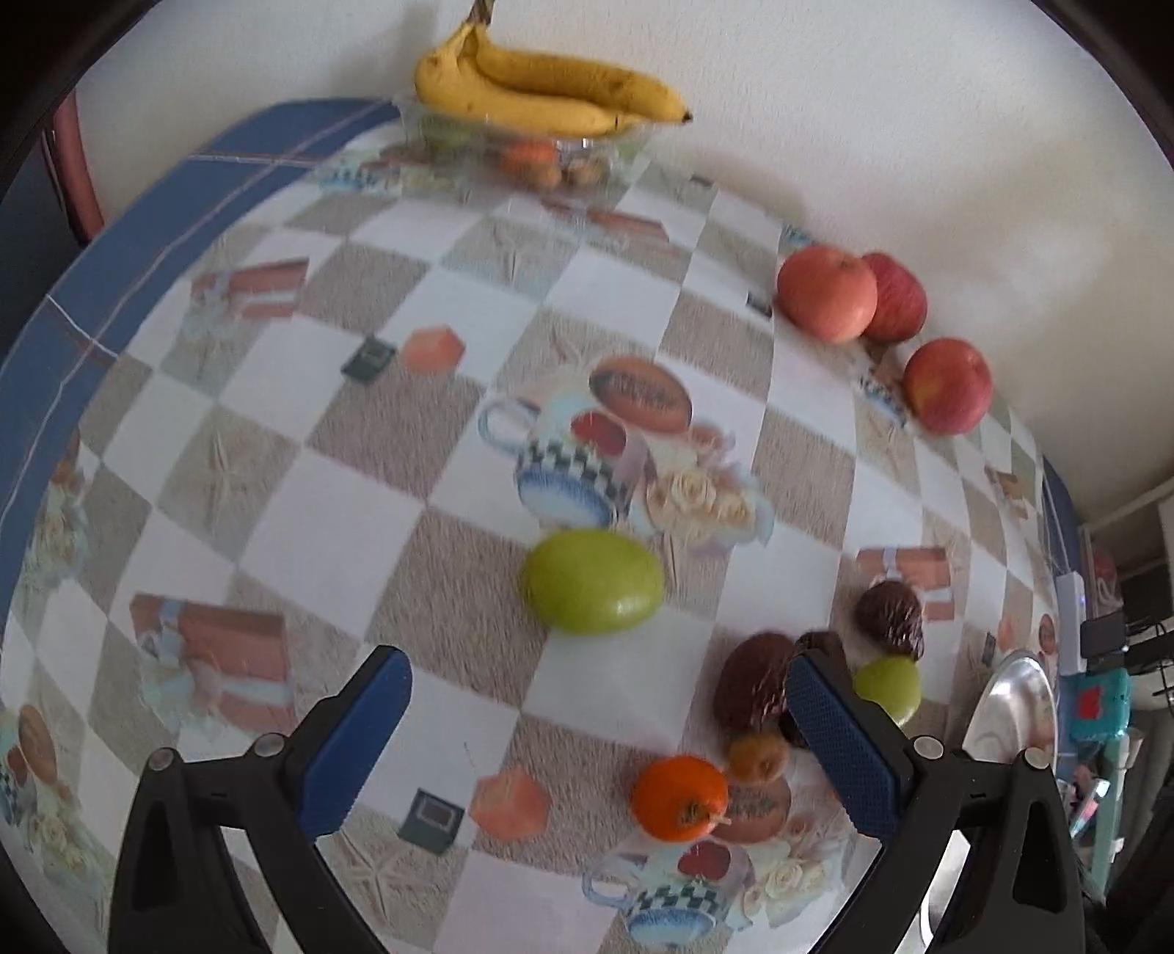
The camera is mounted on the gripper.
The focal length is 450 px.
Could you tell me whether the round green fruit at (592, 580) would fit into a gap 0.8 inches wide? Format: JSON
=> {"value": false}
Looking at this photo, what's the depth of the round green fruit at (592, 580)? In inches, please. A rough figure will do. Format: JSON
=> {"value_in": 6}
